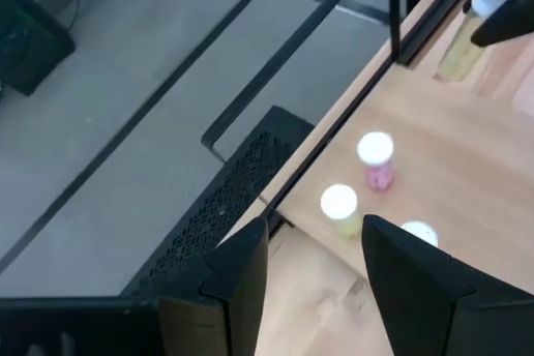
gripper aperture needed for the pink bottle at <376, 144> in millimeters? Answer: 22
gripper aperture needed for the white cap at <338, 201> in millimeters? Answer: 25
What is the depth value of the pink bottle at <376, 144> in millimeters? Answer: 250
At what distance from the camera does the small bottle at <465, 50> appear in millimeters? Answer: 229
how far away is the white cap at <338, 201> from the camera in this shot
[millimeters] Answer: 240
